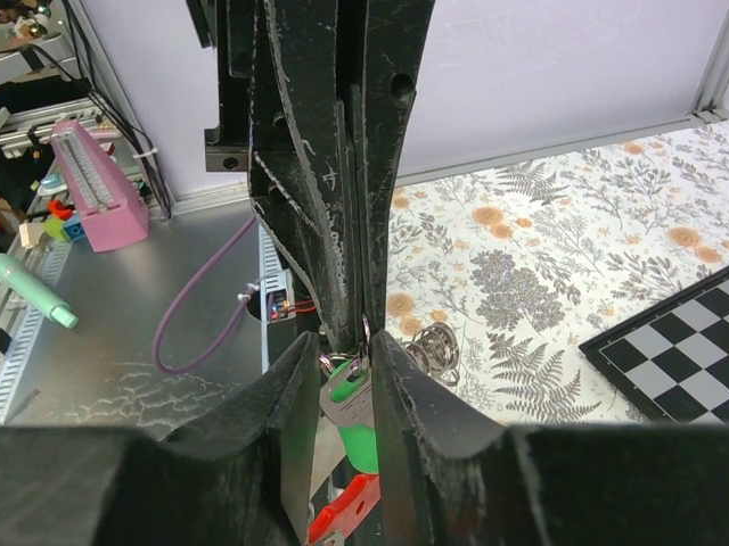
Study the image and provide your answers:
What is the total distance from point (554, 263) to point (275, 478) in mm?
667

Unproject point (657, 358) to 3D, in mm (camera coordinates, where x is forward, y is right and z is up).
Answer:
(535, 314, -93)

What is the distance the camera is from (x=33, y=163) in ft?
3.95

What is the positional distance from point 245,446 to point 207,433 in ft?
0.05

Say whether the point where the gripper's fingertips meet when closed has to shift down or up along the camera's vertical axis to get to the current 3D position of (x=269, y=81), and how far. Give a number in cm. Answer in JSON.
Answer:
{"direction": "up", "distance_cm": 8.3}

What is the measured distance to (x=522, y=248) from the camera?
0.70 meters

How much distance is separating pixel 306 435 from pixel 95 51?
78.0 cm

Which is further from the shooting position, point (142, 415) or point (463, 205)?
point (463, 205)

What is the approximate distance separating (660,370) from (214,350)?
51.9 centimetres

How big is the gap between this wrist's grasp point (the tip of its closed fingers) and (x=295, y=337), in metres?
0.49

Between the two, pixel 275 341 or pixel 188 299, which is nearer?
pixel 275 341

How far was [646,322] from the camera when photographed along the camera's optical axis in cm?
57.0

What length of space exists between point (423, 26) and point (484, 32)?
73.9cm

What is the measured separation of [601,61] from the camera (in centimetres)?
86.2

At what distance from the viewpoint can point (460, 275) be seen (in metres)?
0.68

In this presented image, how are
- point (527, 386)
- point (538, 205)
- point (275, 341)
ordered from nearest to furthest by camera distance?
point (527, 386), point (275, 341), point (538, 205)

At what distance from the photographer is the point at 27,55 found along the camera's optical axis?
0.66m

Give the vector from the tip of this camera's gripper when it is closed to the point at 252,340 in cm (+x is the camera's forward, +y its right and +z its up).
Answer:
(49.1, -14.1, -6.9)

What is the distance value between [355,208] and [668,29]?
94.5cm

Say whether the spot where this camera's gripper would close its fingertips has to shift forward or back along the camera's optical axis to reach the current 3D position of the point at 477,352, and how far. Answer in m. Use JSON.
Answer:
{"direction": "forward", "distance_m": 0.443}

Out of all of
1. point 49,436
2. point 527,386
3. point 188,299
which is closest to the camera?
point 49,436

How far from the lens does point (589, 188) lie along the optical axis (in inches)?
30.69

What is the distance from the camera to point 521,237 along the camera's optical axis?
0.72 meters

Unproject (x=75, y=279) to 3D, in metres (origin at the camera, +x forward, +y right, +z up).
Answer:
(0.772, -0.465, -0.010)

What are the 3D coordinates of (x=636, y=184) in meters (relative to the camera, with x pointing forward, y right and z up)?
(0.772, 0.419, 0.136)

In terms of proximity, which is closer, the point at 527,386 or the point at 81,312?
the point at 527,386

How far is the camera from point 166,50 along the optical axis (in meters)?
0.72
